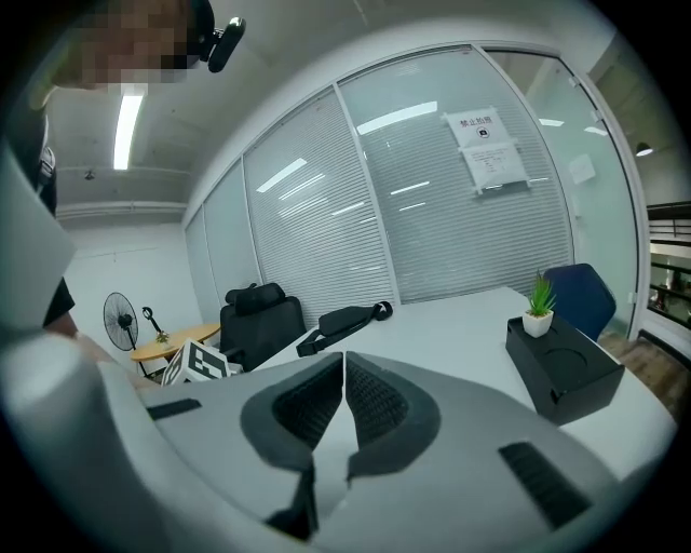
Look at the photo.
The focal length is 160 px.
Query: How far is the surface at x=376, y=137 from where the picture was taken? I need it in mm. Digits only.
Result: 758
Query: i need the depth for the surface at x=255, y=224
I need it in mm. Digits only.
Result: 1237
Query: Work out how far the surface at x=270, y=246 is from the camera's viewpoint. I need it in mm. Digits only.
Result: 1193
Query: depth from camera for the surface at x=442, y=202
I need it in mm. Digits only.
Result: 694
